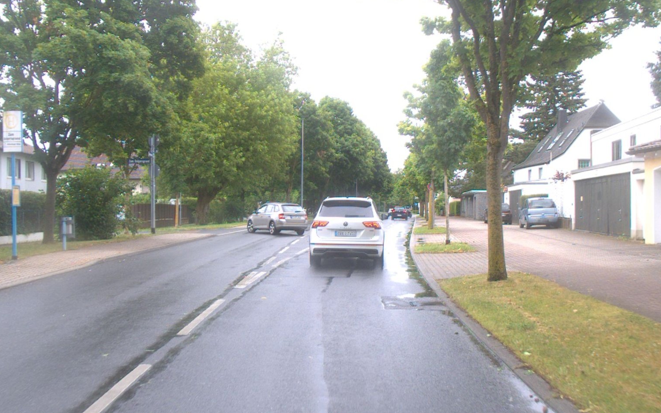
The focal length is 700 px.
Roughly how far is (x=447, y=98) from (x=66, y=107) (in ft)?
41.2

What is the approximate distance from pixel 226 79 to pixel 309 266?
37.4m

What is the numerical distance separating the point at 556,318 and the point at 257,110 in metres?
42.5

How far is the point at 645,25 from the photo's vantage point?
12790mm

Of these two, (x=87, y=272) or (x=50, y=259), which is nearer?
(x=87, y=272)

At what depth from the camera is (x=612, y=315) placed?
27.7ft

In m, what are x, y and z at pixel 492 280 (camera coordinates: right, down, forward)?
(2.78, 1.22, 12.09)

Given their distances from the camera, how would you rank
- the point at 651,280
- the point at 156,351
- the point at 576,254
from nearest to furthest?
the point at 156,351, the point at 651,280, the point at 576,254

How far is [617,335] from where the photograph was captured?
7.51 meters

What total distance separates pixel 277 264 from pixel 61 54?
28.1 feet

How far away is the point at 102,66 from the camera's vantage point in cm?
2005

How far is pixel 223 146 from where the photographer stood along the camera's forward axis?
48.9 m

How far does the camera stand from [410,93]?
37815mm

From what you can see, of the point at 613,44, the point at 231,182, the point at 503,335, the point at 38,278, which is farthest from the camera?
the point at 231,182

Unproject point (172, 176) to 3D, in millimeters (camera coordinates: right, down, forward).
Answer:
(-9817, -1800, 43495)

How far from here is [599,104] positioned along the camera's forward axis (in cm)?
6888

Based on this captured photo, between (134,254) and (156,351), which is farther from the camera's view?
(134,254)

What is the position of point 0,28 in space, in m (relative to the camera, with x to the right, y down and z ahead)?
(-10.02, -5.16, 21.13)

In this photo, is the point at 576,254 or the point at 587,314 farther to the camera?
the point at 576,254

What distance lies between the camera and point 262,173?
52485mm

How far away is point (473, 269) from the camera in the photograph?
1549 centimetres

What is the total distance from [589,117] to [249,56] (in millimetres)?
34272

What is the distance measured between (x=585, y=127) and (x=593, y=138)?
13.6 metres
